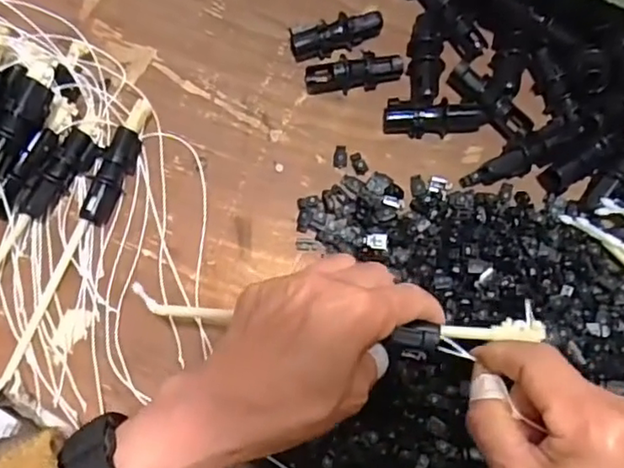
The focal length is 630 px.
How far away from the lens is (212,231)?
0.424m

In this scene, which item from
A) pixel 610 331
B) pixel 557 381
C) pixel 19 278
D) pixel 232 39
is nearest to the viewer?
pixel 557 381

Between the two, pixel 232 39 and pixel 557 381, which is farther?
pixel 232 39

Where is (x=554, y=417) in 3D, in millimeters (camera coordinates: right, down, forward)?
(97, 73, 251)

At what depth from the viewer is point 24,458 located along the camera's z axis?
0.245 meters

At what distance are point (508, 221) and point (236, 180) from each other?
184 mm

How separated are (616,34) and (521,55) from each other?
61 mm

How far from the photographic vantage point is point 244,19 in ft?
1.544

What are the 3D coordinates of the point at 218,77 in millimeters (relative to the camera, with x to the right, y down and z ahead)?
(-68, -114, 458)

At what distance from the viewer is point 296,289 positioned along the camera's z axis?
0.294m

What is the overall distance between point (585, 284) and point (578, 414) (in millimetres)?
165

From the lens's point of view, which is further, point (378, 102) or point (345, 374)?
point (378, 102)

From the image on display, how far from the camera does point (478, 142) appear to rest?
442mm

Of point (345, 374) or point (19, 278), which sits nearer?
point (345, 374)

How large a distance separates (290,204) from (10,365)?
205 mm

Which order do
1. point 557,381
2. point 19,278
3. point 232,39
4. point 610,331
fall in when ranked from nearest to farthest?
point 557,381 → point 610,331 → point 19,278 → point 232,39

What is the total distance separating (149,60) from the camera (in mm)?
461

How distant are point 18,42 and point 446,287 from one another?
31.8cm

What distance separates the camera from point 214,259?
1.371 ft

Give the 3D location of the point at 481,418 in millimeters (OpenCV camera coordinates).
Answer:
(75, 82, 281)

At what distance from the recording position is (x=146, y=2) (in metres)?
0.475

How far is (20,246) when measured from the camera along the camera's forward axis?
0.416 m

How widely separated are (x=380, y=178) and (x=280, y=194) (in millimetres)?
69
